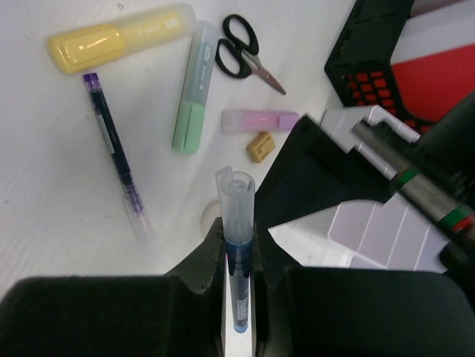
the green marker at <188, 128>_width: 0.022 meters
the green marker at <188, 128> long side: 0.118 meters
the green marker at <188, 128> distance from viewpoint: 0.255 meters
